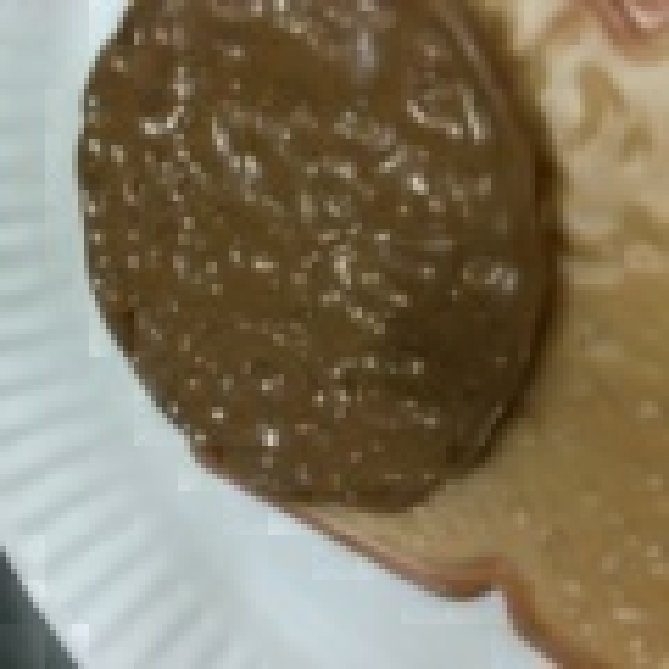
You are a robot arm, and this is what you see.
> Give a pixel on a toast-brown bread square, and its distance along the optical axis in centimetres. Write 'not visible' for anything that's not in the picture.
[588, 459], 9.5 centimetres
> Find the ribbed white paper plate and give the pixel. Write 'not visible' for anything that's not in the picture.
[86, 459]
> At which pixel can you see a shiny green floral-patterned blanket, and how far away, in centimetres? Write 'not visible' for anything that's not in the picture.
not visible
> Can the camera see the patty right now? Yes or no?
yes
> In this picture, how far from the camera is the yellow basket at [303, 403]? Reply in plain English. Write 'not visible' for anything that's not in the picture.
not visible
